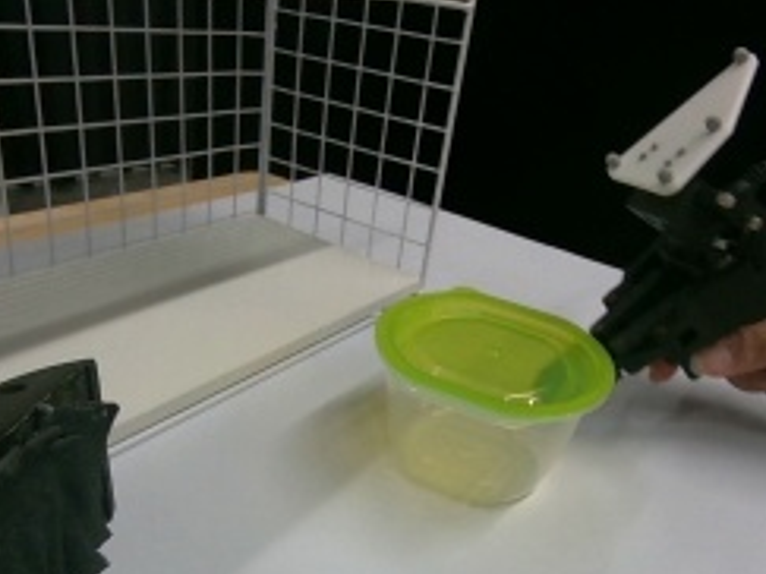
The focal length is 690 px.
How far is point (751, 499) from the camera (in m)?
0.336
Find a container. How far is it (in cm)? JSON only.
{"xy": [502, 373], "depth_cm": 32.8}
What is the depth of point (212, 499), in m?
0.281
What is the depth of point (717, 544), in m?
0.303
